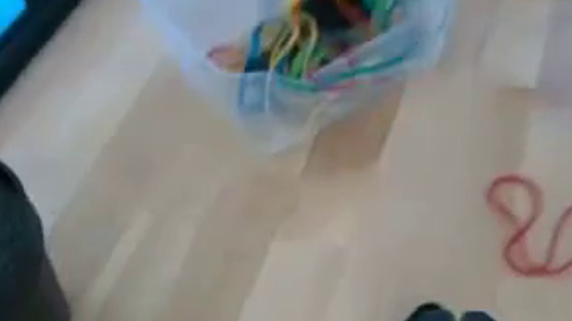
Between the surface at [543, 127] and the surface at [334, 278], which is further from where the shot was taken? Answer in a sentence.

The farther one is the surface at [543, 127].

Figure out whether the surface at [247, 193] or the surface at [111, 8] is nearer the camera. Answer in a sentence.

The closer one is the surface at [247, 193].

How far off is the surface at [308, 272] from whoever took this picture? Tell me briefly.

Somewhere near 15.0 in.

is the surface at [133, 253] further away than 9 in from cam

Yes

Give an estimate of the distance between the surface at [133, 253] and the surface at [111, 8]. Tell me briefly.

9.8 in

